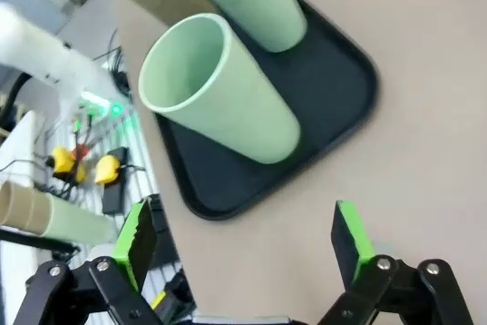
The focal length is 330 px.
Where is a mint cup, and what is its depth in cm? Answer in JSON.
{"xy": [192, 77], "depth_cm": 29.7}
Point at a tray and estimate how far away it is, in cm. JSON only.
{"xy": [326, 79], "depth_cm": 35.0}
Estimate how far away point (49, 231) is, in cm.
51.4
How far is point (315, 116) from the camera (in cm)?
33.9
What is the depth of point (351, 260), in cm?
10.4
